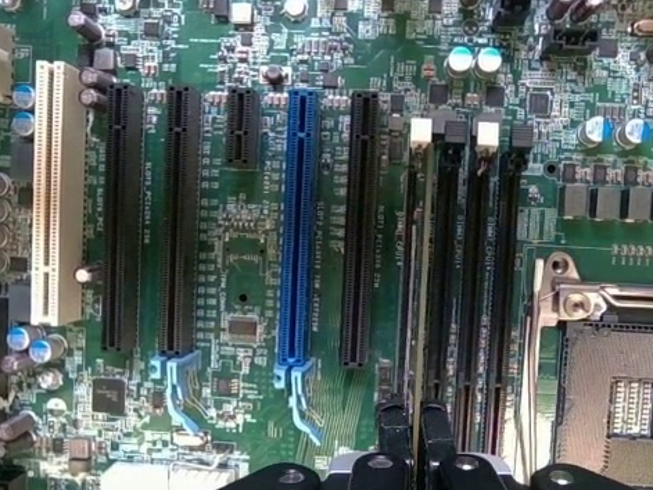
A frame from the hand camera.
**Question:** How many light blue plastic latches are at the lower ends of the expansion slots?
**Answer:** Two latches

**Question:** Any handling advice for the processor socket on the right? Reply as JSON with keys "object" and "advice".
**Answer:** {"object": "processor socket", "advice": "Don't touch or press on the contact area inside the frame, the contacts are easily damaged."}

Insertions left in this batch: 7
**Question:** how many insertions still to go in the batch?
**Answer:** 7 insertions

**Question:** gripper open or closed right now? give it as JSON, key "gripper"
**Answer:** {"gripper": "closed"}

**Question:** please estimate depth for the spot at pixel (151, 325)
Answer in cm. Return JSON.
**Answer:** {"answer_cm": 19.5}

